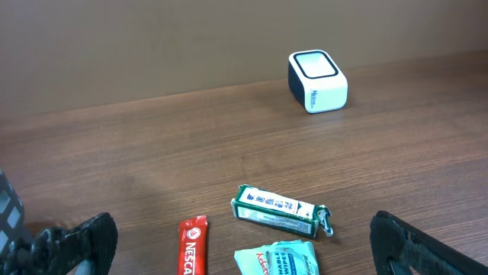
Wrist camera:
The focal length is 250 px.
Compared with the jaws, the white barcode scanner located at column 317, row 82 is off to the right.
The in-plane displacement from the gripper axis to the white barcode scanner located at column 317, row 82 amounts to 134 millimeters to the right and 38 millimeters down.
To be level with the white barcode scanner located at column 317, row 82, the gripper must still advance 386 millimeters.
